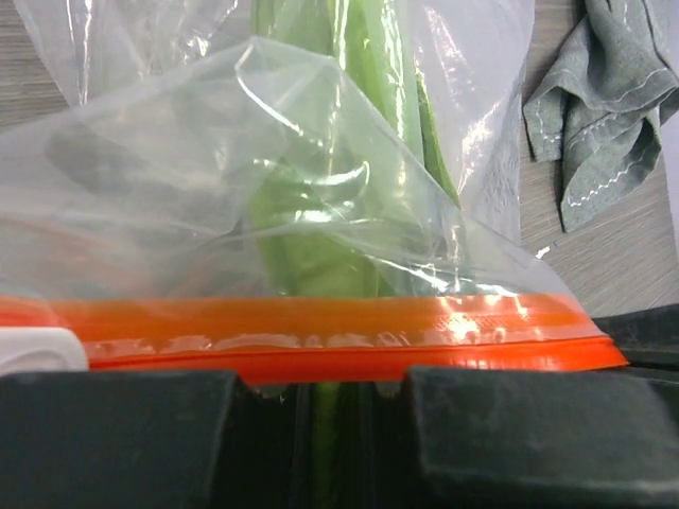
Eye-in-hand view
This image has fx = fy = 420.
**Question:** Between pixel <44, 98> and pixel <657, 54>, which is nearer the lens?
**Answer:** Of pixel <657, 54> and pixel <44, 98>, the shallower in depth is pixel <44, 98>.

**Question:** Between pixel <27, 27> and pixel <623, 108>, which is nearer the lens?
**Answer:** Of pixel <623, 108> and pixel <27, 27>, the shallower in depth is pixel <27, 27>.

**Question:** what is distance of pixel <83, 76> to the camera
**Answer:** Relative to the camera, pixel <83, 76> sits at a depth of 191 millimeters.

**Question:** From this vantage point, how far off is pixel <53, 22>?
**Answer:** The image puts pixel <53, 22> at a depth of 192 millimeters.

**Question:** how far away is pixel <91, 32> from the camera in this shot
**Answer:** In camera coordinates, pixel <91, 32> has a depth of 193 millimeters.

